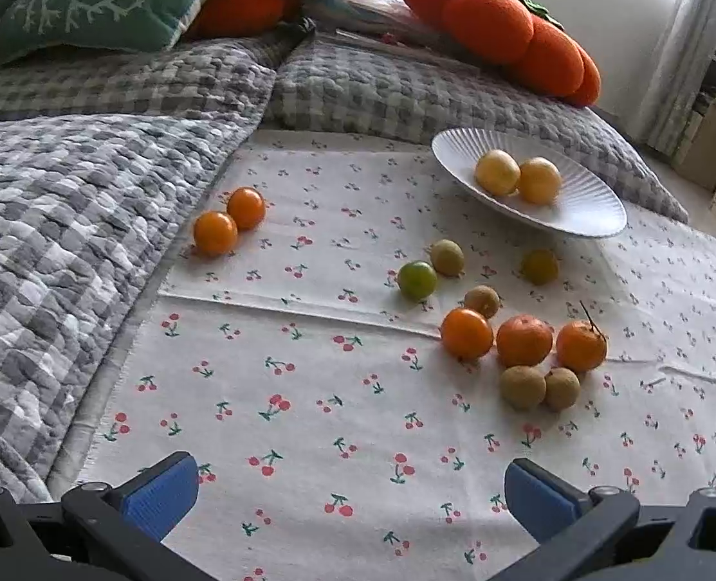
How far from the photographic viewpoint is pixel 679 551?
0.187 ft

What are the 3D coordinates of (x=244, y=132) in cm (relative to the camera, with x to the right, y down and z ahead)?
(-10.7, -15.4, 43.7)

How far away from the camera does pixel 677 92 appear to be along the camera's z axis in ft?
6.344

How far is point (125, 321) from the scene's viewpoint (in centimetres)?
28.0

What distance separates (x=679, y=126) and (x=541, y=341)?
99.40 inches

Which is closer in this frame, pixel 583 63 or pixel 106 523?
pixel 106 523

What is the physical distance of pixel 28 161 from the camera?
0.292m

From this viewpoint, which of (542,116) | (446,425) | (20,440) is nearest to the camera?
(20,440)

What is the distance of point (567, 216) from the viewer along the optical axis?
0.462 m

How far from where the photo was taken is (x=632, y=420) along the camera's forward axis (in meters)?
0.288

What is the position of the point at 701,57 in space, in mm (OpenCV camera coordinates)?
(1722, -1252, 1760)

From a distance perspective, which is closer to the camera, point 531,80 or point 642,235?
point 642,235

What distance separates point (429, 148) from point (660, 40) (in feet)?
7.534

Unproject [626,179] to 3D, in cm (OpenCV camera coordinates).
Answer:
(36.2, -16.0, 56.8)

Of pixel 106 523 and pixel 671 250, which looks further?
pixel 671 250

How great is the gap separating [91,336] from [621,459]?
33.2 centimetres

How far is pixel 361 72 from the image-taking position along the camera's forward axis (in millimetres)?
537

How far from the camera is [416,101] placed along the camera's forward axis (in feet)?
1.753

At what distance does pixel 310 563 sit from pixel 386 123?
0.474m

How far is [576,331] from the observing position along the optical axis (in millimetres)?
307

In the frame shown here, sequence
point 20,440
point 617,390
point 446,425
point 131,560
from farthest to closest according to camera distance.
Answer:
point 617,390 → point 446,425 → point 20,440 → point 131,560

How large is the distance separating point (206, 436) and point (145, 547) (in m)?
0.175

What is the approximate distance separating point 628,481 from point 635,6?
2.617m
